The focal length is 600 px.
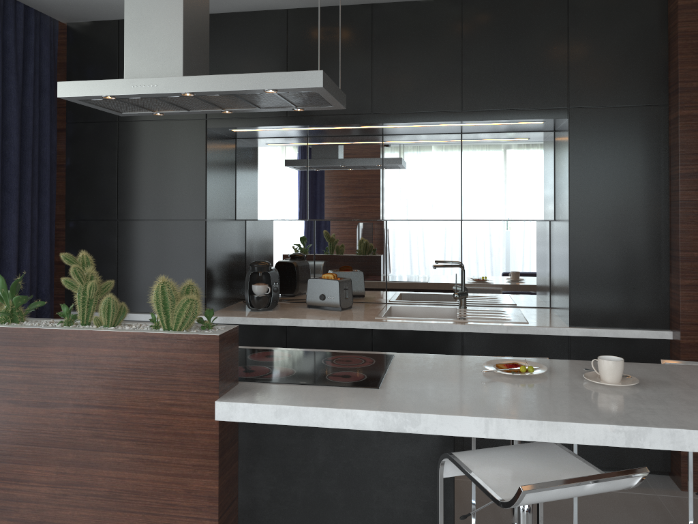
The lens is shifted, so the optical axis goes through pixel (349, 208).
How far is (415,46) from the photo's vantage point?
3.36 metres

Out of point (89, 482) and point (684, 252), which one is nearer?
point (89, 482)

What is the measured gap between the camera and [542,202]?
12.1ft

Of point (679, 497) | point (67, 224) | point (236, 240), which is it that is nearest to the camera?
point (679, 497)

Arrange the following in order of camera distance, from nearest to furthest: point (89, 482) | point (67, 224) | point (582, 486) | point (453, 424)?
point (582, 486) → point (453, 424) → point (89, 482) → point (67, 224)

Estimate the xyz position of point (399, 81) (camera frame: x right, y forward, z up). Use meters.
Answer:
(0.28, 3.37, 0.71)

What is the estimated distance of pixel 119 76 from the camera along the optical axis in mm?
3680

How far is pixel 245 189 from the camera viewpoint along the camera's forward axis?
4.03 metres

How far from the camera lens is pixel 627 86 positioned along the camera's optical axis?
315 cm

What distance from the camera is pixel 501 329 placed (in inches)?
127

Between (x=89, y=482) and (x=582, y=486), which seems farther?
(x=89, y=482)

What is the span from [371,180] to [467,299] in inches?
39.5

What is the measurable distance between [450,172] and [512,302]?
940 millimetres

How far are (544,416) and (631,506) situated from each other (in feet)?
4.88

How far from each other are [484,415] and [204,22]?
1.87 m

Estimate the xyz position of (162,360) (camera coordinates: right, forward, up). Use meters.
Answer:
(-0.61, 1.97, -0.50)

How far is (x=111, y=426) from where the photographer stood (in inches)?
78.8

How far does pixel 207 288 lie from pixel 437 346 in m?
1.39

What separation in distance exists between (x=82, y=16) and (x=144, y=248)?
145 cm

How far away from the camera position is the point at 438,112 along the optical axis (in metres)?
3.34

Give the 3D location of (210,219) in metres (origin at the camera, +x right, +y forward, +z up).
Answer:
(-0.84, 3.63, -0.07)

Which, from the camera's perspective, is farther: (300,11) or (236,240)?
(236,240)

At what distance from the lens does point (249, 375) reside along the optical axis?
2200 mm
